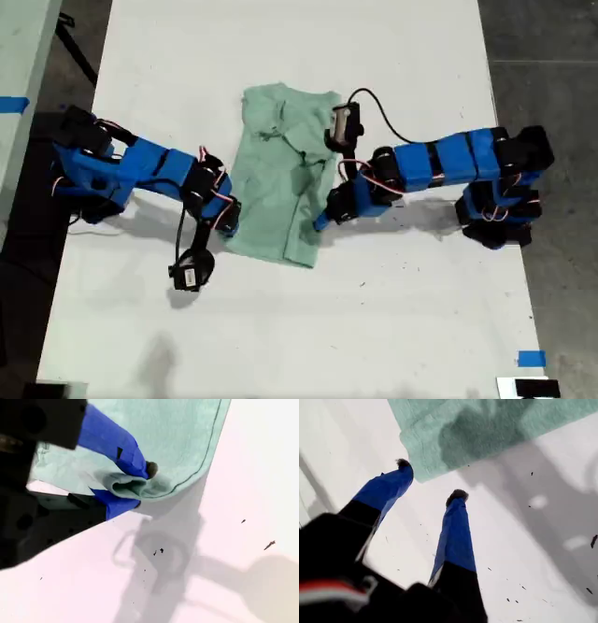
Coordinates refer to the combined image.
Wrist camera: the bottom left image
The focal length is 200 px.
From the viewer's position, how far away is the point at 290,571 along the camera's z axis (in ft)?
0.344

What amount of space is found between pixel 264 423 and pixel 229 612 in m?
0.120

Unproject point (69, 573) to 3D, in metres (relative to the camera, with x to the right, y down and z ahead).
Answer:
(-0.098, 0.080, 0.222)

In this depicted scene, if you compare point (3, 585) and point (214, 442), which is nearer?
point (214, 442)

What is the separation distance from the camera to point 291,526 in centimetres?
10.4

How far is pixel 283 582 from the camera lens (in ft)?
0.351

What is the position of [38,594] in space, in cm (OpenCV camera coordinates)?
(-15.4, 12.3, 26.3)

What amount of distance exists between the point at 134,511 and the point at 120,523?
0.021 metres

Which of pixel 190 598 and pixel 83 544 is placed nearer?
pixel 190 598

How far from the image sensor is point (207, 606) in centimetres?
13.3

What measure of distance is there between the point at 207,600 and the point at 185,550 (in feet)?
0.119

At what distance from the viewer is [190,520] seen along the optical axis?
0.136 m

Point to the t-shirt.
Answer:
[163,427]

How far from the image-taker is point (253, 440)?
0.365 ft

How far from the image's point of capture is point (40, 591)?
0.260 meters

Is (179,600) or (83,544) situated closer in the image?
(179,600)

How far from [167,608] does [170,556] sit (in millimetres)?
43

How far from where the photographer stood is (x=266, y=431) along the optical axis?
10.7cm
